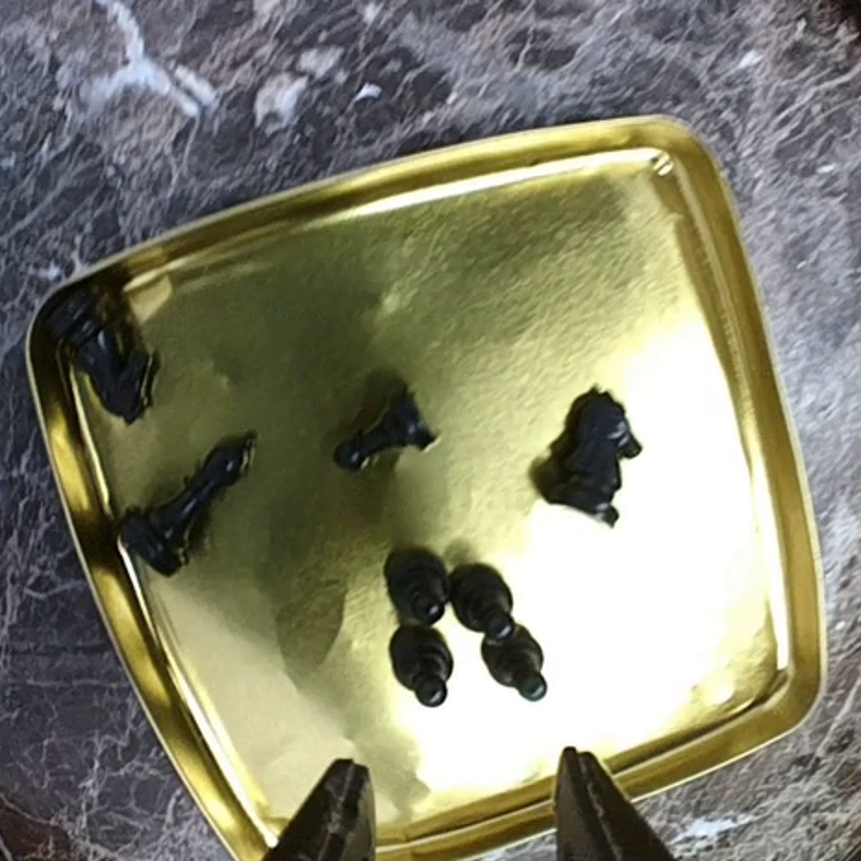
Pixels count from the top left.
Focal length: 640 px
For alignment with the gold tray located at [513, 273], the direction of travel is right.
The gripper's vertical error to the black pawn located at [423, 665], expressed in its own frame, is 2.0cm down.
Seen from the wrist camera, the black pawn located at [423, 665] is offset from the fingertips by 0.9cm to the left.
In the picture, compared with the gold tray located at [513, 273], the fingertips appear lower.
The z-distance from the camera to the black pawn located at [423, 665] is 14.6cm.
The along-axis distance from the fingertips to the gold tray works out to 9.1cm.
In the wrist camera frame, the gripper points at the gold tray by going up.
